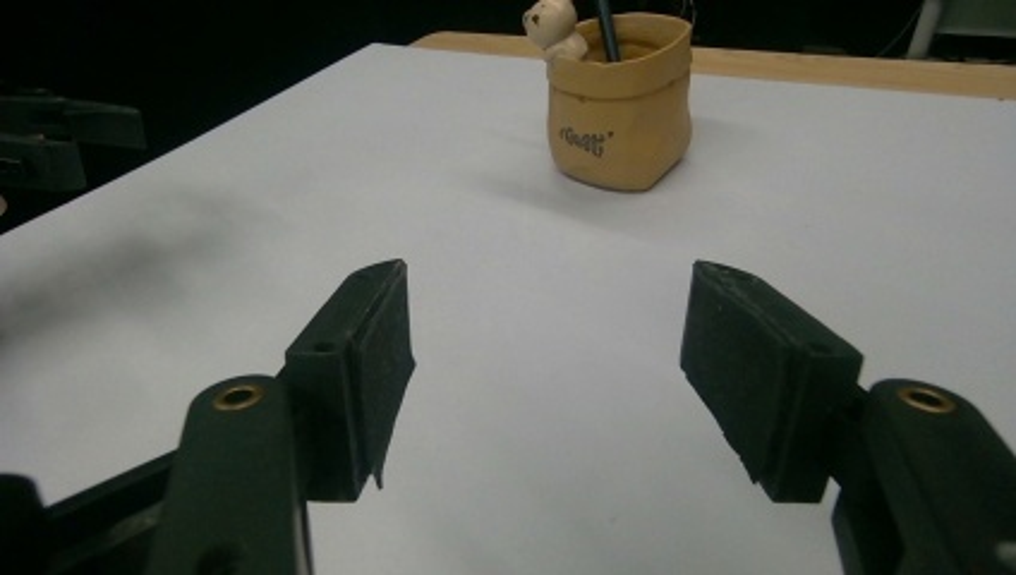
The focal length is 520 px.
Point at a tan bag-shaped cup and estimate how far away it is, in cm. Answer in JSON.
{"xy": [619, 118], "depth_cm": 27.3}
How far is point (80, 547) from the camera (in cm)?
6.0
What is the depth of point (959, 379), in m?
0.182
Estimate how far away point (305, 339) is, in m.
0.075
